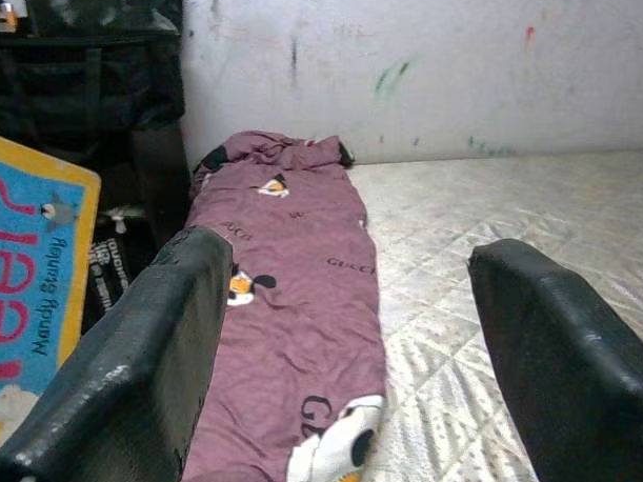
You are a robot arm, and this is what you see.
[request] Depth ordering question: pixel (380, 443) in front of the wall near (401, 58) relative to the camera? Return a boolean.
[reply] true
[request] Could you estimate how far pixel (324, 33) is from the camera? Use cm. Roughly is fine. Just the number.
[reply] 129
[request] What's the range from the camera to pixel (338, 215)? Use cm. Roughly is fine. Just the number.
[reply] 104
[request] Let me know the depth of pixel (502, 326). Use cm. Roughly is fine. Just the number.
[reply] 9
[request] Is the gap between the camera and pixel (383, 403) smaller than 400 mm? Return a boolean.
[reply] false
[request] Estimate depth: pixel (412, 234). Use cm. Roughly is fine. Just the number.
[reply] 100
